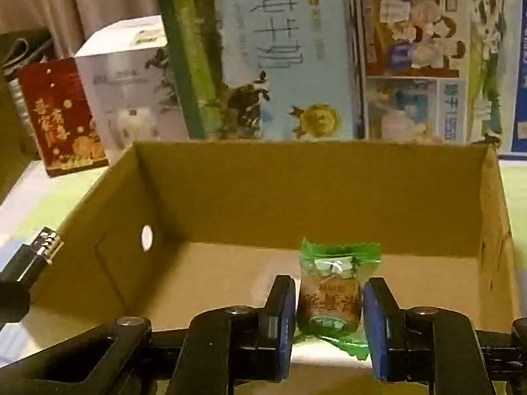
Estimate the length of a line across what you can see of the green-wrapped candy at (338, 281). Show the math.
Real span ≈ 2.9 cm
Edges: (335, 346), (341, 244)
Span in pixels = √((341 - 335)² + (346 - 244)²) = 102 px
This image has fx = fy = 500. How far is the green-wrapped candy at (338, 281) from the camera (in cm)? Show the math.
Distance = focal length × real span / span in pixels = 500 × 2.9 / 102 = 14.2 cm
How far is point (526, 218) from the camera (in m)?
0.49
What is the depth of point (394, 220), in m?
0.44
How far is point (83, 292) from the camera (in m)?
0.36
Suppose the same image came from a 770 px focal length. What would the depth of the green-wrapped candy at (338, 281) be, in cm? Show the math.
Distance = focal length × real span / span in pixels = 770 × 2.9 / 102 = 21.9 cm
